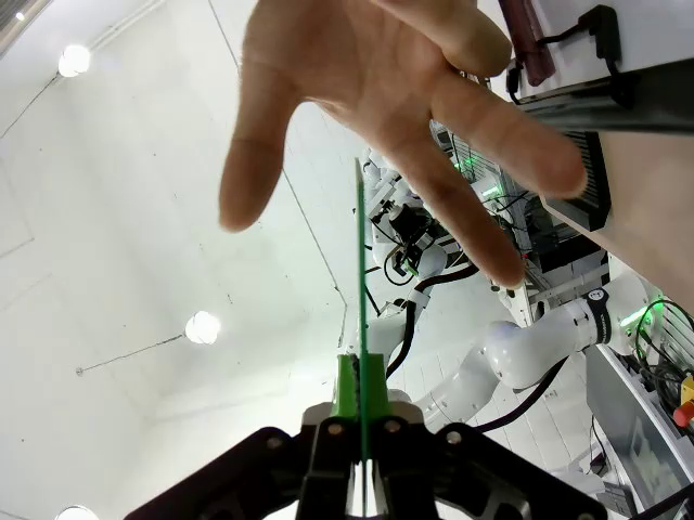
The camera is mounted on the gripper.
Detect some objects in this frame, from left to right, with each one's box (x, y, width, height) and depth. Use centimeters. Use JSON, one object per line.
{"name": "round ceiling lamp", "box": [59, 44, 32, 34], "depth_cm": 251.0}
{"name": "round ceiling lamp", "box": [184, 311, 37, 33], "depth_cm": 363.2}

